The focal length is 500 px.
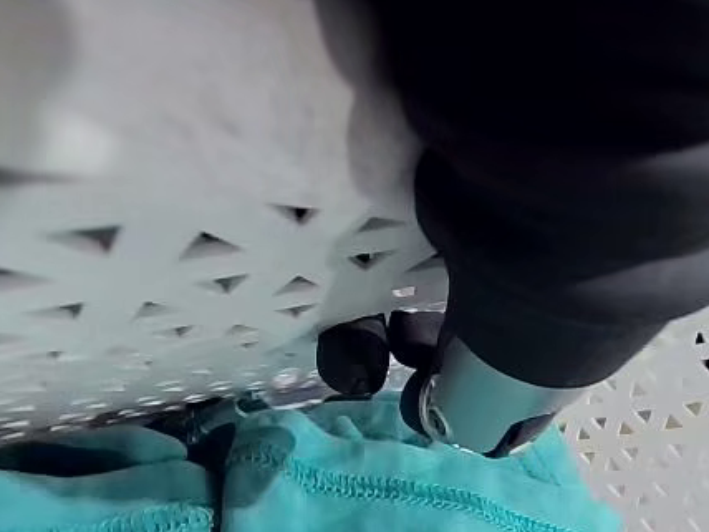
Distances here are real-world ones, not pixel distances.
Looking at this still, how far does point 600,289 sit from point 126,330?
8.6 centimetres

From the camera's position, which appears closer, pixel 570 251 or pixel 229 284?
pixel 570 251

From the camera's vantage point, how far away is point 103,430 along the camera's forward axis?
0.485 feet

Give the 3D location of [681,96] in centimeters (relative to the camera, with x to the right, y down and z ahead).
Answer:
(3.2, -1.6, 4.8)

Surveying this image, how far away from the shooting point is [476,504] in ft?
0.50

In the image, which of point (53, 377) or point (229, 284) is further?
point (53, 377)

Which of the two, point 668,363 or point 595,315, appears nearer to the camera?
point 595,315

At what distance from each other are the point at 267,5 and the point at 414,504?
0.448 feet

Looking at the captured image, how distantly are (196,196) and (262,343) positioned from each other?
0.06 metres

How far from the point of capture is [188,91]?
0.197 feet

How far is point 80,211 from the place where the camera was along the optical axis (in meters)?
0.07

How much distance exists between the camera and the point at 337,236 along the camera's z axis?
0.278 ft

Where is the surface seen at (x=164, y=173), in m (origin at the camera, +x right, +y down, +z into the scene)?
(-0.025, -0.012, 0.069)

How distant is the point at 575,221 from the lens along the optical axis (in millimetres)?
60

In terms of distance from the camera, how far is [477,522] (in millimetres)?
149

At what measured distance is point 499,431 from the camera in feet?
0.33

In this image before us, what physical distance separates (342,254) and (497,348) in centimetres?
3.2

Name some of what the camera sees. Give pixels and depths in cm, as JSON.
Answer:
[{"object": "basket wall", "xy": [168, 269], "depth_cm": 8.5}]
